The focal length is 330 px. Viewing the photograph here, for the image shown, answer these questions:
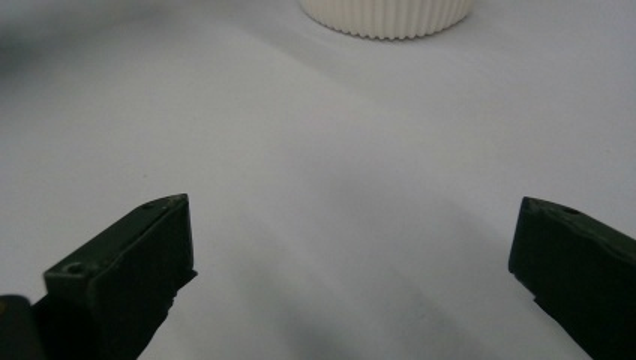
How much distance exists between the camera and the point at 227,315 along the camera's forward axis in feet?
0.410

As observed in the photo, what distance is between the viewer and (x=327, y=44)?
0.789ft

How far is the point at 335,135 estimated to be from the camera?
0.180 metres

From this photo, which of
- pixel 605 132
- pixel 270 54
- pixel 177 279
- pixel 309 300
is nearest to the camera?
pixel 177 279

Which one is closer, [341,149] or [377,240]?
[377,240]

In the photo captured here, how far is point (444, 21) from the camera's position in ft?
0.745

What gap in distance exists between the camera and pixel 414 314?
11.8cm

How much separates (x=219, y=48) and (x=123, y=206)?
5.81 inches

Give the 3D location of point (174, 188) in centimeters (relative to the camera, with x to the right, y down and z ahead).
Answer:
(-7.4, 0.4, 16.8)

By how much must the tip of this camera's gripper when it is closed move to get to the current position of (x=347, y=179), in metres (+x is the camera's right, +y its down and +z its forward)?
(0.006, -0.007, 0.048)

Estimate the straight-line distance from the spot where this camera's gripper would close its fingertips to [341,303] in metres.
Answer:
0.042

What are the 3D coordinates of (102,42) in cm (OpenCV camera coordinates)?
(-18.8, -12.0, 28.4)

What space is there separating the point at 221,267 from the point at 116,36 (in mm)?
262

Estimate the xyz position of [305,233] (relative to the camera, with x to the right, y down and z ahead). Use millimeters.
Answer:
(-5, 24, 144)

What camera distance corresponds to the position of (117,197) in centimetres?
16.9

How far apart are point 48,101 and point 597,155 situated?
0.340 m

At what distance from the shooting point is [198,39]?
267 millimetres

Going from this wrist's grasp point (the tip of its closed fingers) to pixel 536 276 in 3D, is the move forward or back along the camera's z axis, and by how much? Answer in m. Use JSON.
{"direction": "back", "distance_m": 0.032}

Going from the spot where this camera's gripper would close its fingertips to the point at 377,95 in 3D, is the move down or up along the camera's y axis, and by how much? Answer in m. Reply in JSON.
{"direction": "up", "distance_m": 0.058}

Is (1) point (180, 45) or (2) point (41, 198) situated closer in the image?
(2) point (41, 198)

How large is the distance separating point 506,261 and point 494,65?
137 millimetres

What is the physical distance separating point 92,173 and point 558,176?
240 mm

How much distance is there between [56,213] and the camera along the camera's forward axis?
0.166 m

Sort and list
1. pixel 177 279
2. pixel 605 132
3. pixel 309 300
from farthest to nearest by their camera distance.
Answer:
pixel 605 132
pixel 309 300
pixel 177 279

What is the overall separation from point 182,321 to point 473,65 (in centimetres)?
21.5

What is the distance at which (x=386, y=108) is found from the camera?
0.621ft
